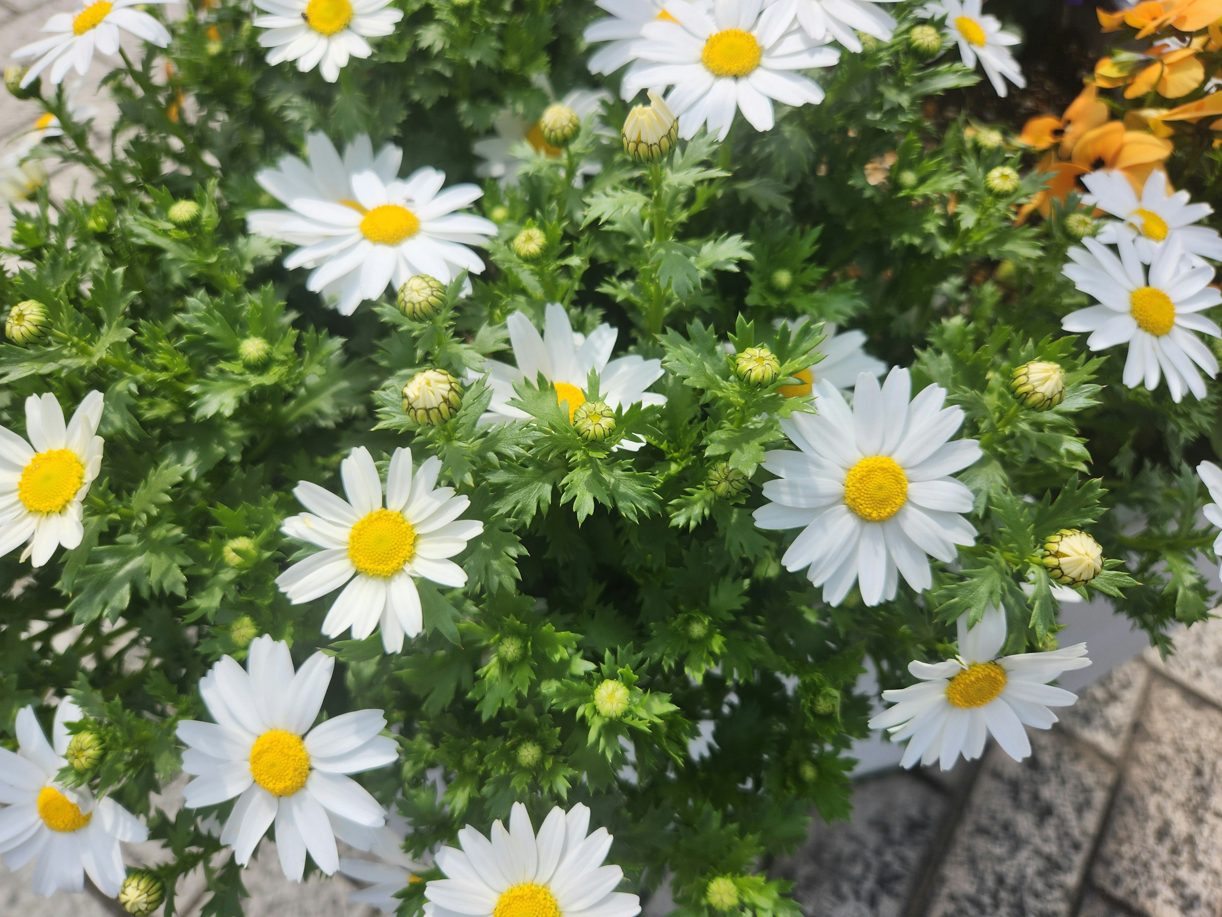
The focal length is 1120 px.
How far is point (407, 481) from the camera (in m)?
0.199
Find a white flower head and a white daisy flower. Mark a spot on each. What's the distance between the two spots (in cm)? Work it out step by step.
White flower head: at (281, 757), depth: about 20.2 cm
White daisy flower: at (870, 487), depth: about 20.0 cm
Difference across the image: about 11.6 cm
Depth difference = 20.2 - 20.0 = 0.2 cm
Straight-line distance = sqrt(difference across the image^2 + depth difference^2) = sqrt(11.6^2 + 0.2^2) = 11.6 cm
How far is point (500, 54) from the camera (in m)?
0.264
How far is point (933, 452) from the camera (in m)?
0.199
